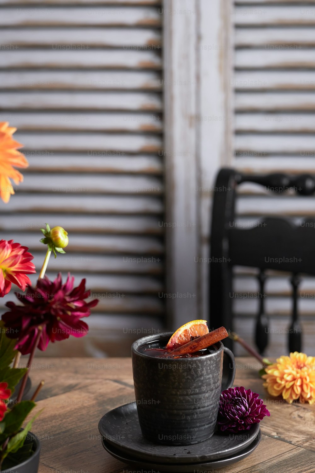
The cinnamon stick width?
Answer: 1.2 centimetres
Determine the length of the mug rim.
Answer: 8.6 centimetres
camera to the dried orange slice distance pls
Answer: 75.3 centimetres
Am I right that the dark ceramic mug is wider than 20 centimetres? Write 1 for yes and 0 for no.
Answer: 0
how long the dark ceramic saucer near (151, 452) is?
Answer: 13.8 centimetres
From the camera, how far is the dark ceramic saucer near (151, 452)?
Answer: 69.3 centimetres
